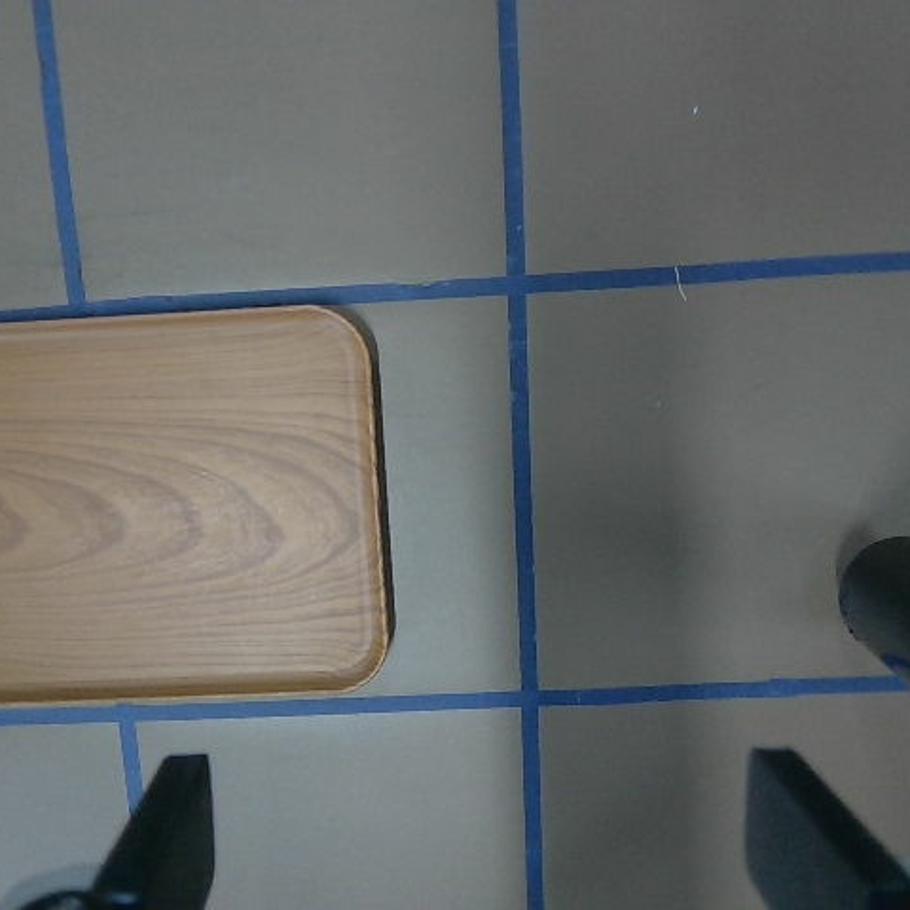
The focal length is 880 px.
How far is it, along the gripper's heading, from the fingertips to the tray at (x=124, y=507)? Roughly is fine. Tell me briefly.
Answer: Estimated 35 centimeters.
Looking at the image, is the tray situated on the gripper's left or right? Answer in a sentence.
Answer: For the tray, it's left.
